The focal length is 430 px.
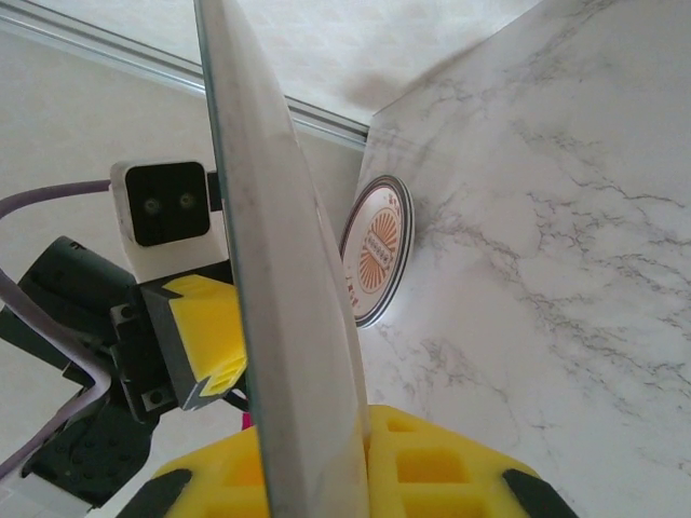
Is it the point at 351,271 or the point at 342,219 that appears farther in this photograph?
the point at 342,219

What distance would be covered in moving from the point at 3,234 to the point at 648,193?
0.74 m

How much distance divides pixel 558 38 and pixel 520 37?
54 mm

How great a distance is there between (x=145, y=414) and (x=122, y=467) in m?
0.10

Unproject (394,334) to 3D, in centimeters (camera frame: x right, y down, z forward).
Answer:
(5.8, 8.4, 50.0)

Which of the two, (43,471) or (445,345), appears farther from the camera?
(445,345)

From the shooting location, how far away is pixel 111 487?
0.27 metres

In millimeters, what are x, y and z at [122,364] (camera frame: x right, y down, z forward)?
(-105, 48, 199)

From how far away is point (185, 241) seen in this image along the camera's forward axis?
8.95 inches

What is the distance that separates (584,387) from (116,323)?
274 millimetres

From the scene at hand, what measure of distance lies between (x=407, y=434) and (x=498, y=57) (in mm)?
448

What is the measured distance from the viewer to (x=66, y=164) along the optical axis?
62.3cm

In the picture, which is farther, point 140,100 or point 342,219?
point 342,219

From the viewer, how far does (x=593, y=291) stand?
0.905 feet

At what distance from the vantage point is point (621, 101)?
286mm

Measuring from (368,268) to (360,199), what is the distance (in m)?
0.11

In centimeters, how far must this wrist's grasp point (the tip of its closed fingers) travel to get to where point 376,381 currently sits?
43.7

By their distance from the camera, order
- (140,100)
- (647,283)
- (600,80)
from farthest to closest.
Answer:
1. (140,100)
2. (600,80)
3. (647,283)

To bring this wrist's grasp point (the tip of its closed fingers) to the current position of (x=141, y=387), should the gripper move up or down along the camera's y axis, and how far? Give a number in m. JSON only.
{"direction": "down", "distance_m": 0.024}

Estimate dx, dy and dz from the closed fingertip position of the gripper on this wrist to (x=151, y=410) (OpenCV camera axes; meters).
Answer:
(-0.095, 0.036, 0.112)

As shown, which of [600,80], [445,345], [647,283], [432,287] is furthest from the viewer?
[432,287]

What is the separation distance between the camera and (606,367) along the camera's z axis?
0.843 ft

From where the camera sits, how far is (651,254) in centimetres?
24.6

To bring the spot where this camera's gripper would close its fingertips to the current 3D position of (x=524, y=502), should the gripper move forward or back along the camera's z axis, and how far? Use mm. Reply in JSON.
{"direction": "back", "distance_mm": 37}

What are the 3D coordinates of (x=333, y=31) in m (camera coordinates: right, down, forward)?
(-0.014, -0.271, 0.496)

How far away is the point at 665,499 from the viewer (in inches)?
8.44

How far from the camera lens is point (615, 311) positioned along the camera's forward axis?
259mm
